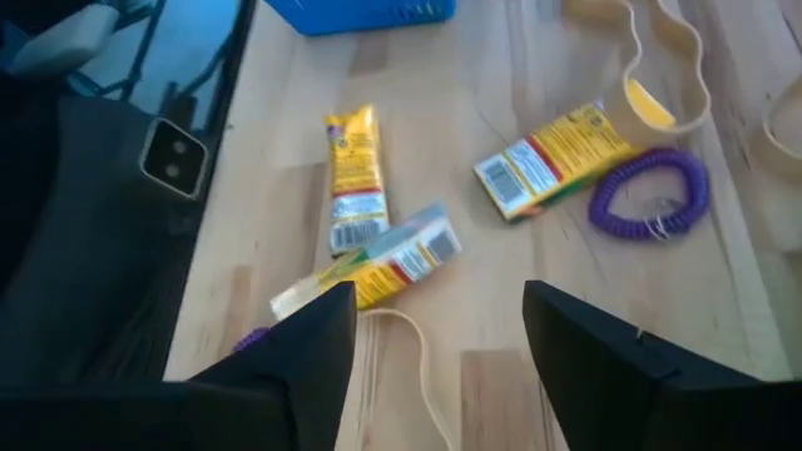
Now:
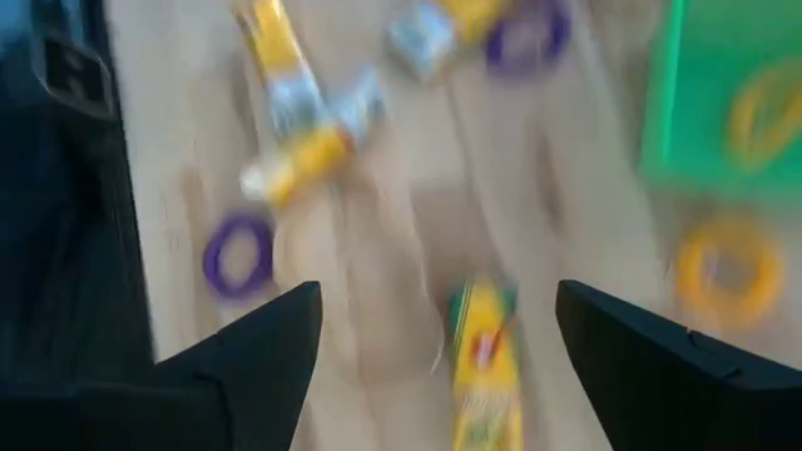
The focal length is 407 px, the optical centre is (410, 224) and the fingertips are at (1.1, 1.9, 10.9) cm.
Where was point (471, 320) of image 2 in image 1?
out of view
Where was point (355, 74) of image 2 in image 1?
[431, 202]
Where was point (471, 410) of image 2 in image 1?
out of view
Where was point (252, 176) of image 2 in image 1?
[284, 298]
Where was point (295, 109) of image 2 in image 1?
[354, 231]
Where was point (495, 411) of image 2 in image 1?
out of view
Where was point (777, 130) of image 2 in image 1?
out of view
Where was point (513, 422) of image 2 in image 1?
out of view
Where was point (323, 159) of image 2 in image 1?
[365, 292]
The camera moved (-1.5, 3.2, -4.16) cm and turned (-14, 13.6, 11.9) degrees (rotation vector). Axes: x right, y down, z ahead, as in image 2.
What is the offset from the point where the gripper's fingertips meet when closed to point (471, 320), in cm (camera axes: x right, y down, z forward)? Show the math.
Same point in image 1: out of view, so can't triangulate
Depth by eye ≈ 21.8 cm
Right of the camera = (x − centre x) × depth / focal length = (471 − 410) × 21.8 / 407 = 3.3 cm
Down from the camera = (y − centre y) × depth / focal length = (320 − 224) × 21.8 / 407 = 5.1 cm
Offset = (right, down, depth) − fingertips = (3.3, 5.1, 21.8) − (1.1, 1.9, 10.9) = (2.2, 3.2, 10.9) cm
Would the fingertips close on that exact spot? no
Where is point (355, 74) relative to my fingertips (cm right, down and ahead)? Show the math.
Same point in image 1: (431, 202)
Lens distortion: small
With the camera's turn undone = (431, 202) rotated by (14, -13.6, -11.9) degrees = (316, 104)
Disparity in x = 316 − 355 = -39 px
Pixels from centre = 316 − 410 = -94 px
Depth = (focal length × move right − pixels from centre × move ahead) / disparity = (407 × (-1.5) − (-94) × (-4.16)) / (-39) = (-610.5 − 391.04) / (-39) = -1001.54 / (-39) = 25.7 cm
Right of the camera = (x − centre x) × depth / focal length = (355 − 410) × 25.7 / 407 = -3.5 cm
Down from the camera = (y − centre y) × depth / focal length = (74 − 224) × 25.7 / 407 = -9.5 cm
Offset = (right, down, depth) − fingertips = (-3.5, -9.5, 25.7) − (1.1, 1.9, 10.9) = (-4.6, -11.4, 14.8) cm
Would the fingertips close on that exact spot? no
